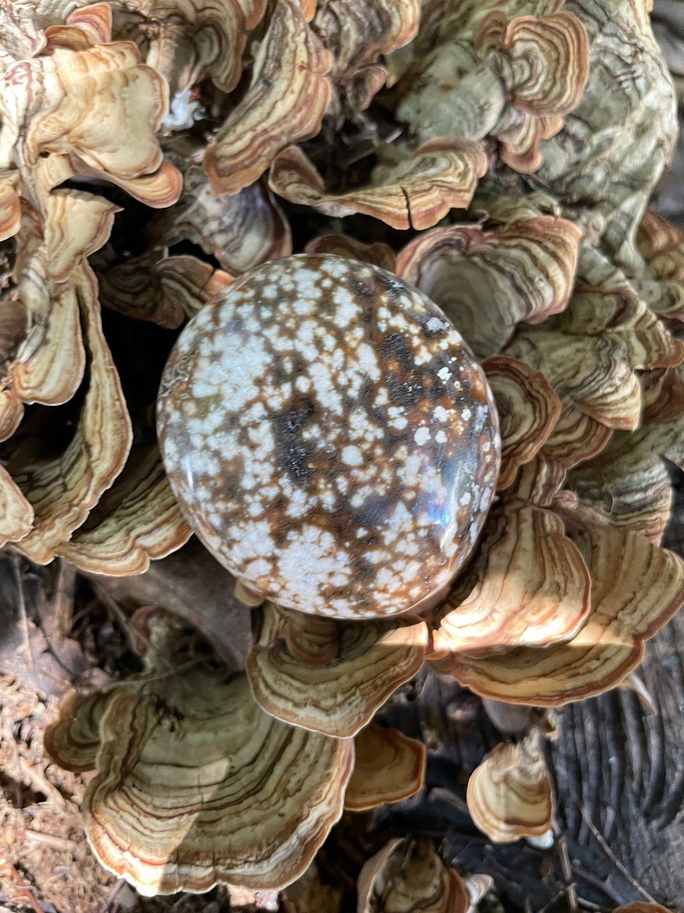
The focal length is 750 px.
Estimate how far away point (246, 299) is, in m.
0.124
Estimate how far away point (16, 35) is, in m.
0.118
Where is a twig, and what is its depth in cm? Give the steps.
Pixel: (23, 611)
Opposite edges: (13, 552), (31, 671)
Size in the image = √((31 - 13)² + (671 - 552)²) = 120 px
True size ≈ 2.4 cm
Depth = focal length · true size / size in the image = 750 · 2.4 / 120 = 15.0 cm
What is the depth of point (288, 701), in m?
0.126
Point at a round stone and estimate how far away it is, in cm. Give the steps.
Pixel: (330, 437)
Opposite edges: (245, 275), (423, 607)
Size in the image = √((423 - 245)² + (607 - 275)²) = 377 px
True size ≈ 6.1 cm
Depth = focal length · true size / size in the image = 750 · 6.1 / 377 = 12.1 cm
